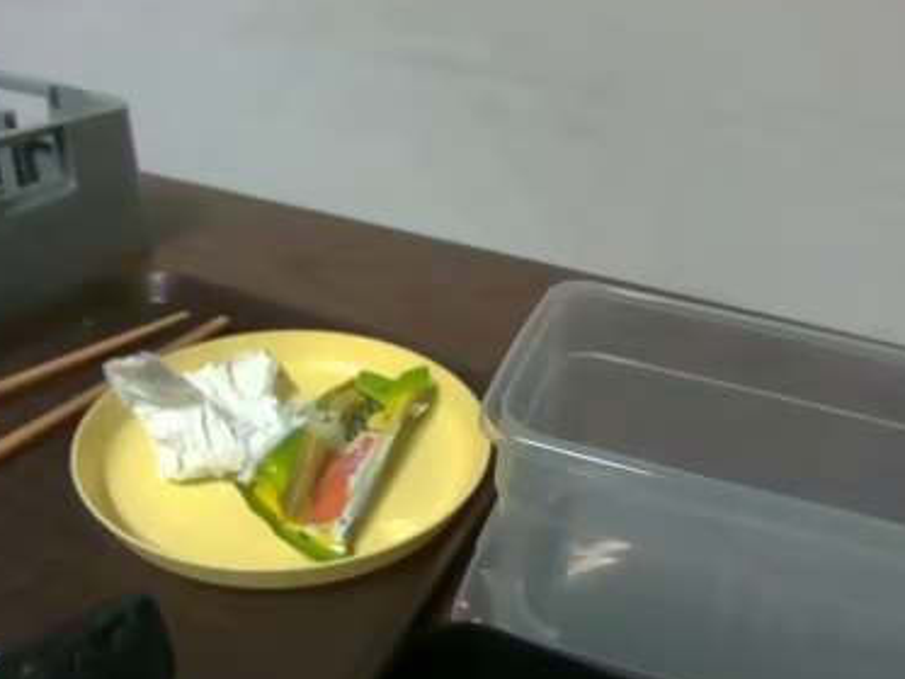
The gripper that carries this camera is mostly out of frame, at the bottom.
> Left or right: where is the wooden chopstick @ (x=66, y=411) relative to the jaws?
It's left for the wooden chopstick @ (x=66, y=411).
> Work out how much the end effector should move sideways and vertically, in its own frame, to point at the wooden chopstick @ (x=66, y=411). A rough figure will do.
It's 236 mm left and 109 mm down in the gripper's frame.
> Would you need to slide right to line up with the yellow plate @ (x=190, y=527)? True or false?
false
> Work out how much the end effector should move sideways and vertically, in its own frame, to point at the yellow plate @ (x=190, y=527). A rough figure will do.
The in-plane displacement from the gripper axis to the yellow plate @ (x=190, y=527) amounts to 149 mm left and 127 mm down.
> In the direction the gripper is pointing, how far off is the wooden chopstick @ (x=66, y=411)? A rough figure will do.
I'd say 269 mm.
